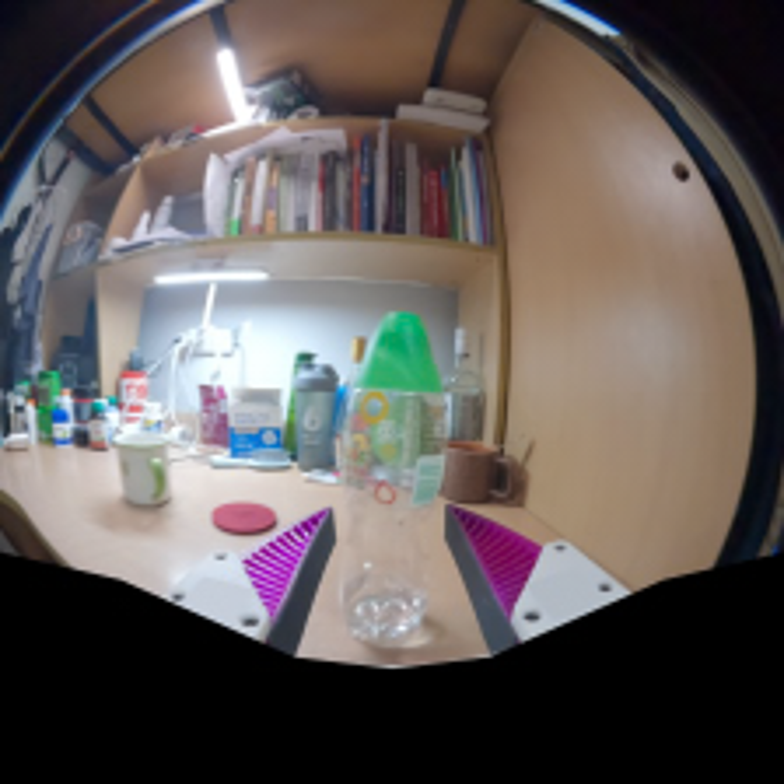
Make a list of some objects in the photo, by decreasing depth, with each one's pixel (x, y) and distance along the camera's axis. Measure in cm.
- green bottle: [302, 358]; 67.4 cm
- clear glass bottle: [463, 386]; 61.6 cm
- gray shaker bottle: [316, 383]; 58.3 cm
- book: [306, 166]; 53.6 cm
- brown mug: [474, 470]; 46.7 cm
- red round coaster: [229, 516]; 33.0 cm
- white mug: [141, 456]; 28.8 cm
- clear plastic bottle: [393, 428]; 16.9 cm

